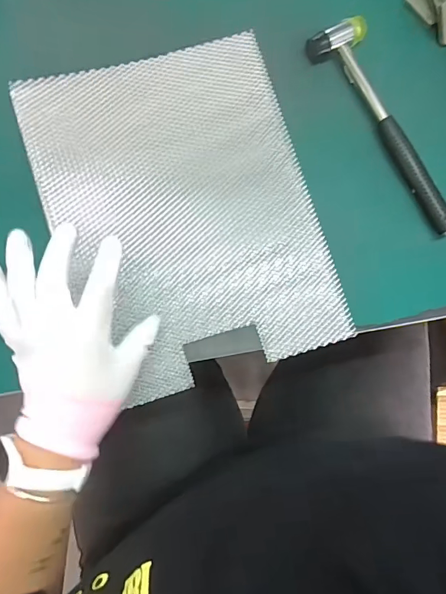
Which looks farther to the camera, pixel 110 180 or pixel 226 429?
pixel 226 429

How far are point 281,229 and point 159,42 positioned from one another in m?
0.32

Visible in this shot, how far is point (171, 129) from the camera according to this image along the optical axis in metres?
0.44

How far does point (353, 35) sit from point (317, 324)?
301 mm

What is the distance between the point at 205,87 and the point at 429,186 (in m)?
0.25

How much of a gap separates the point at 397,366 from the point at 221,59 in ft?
1.40

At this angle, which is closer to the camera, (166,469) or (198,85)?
(198,85)

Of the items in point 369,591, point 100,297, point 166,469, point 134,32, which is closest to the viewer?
point 369,591

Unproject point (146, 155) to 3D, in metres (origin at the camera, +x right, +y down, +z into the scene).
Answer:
(-0.077, -0.143, 0.436)

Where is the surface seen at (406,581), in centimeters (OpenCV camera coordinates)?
(9.3, 14.4, 21.1)

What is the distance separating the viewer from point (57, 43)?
0.52 m

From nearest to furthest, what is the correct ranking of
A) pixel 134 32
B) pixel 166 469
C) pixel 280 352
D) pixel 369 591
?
pixel 369 591 < pixel 280 352 < pixel 166 469 < pixel 134 32

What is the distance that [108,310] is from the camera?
33.1 centimetres

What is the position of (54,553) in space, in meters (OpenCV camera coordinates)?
(-0.135, 0.206, 0.338)

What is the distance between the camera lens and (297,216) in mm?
429

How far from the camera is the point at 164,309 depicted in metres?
0.41

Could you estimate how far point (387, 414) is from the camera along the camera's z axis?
0.55 meters

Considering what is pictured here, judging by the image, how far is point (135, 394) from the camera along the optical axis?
40.0cm

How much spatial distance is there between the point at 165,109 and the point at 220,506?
37.3 cm

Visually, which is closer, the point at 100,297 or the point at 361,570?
the point at 361,570

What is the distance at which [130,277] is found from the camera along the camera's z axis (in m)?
0.41

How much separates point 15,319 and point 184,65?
30.6cm

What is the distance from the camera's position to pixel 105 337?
1.095 ft
